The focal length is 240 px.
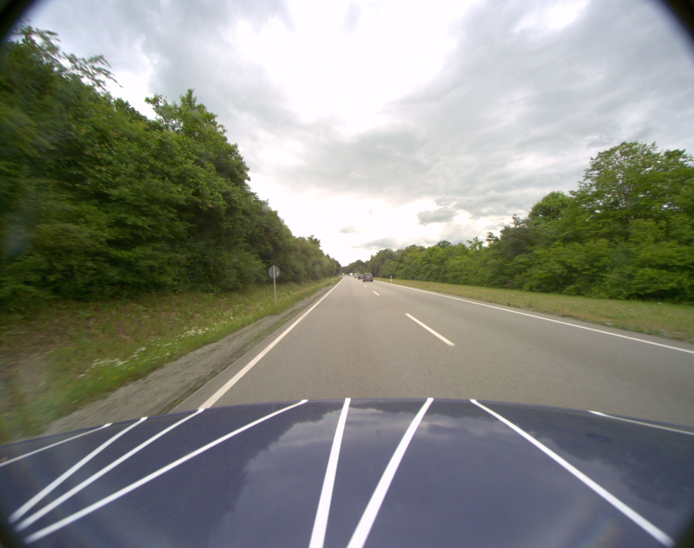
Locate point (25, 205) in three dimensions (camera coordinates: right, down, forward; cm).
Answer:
(-677, -148, 510)

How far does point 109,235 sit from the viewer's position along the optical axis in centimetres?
679

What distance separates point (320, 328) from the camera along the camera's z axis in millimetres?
7595

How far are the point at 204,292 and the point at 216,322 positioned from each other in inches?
132

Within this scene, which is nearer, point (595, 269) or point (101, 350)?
point (101, 350)

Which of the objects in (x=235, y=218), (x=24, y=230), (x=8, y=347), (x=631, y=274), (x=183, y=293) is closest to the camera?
(x=8, y=347)

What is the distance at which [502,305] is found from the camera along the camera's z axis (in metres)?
11.0

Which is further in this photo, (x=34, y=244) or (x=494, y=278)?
(x=494, y=278)

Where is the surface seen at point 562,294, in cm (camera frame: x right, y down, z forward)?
(1768, 145, 2010)

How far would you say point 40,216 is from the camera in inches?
204

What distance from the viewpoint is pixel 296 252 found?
25.5 meters

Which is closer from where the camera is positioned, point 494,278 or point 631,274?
point 631,274

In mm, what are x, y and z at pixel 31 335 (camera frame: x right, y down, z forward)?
(-6800, 1263, 5233)

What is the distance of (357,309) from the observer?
11215 millimetres

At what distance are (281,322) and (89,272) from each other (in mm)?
5569

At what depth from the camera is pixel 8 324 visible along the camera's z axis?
17.0 feet

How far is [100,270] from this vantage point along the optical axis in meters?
6.89

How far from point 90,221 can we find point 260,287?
13.2 meters

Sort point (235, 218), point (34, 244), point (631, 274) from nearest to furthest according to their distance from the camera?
1. point (34, 244)
2. point (235, 218)
3. point (631, 274)

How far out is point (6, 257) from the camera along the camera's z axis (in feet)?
17.3

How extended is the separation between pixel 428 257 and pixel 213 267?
54431 millimetres

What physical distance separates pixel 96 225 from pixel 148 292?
3638mm

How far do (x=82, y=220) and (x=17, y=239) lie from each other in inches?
71.3
